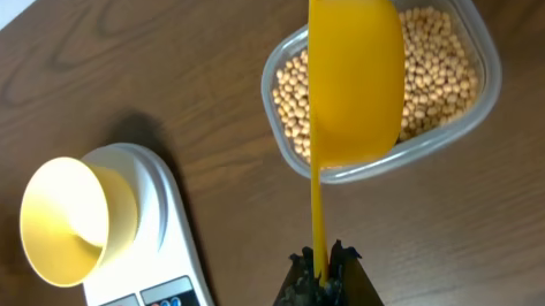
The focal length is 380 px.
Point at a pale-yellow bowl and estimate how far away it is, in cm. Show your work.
Location: (78, 205)
Endpoints: (24, 250), (124, 179)
Size in pixels = sqrt((124 - 24)^2 + (250 - 179)^2) = 123 px
Real size: about 11.8 cm
Distance = focal length * real size / size in pixels = 380 * 11.8 / 123 = 36.5 cm
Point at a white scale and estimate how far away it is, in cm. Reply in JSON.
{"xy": [148, 296], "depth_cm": 38.1}
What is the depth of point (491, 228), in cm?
28.9
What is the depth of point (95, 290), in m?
0.41
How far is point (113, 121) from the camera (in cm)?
44.2
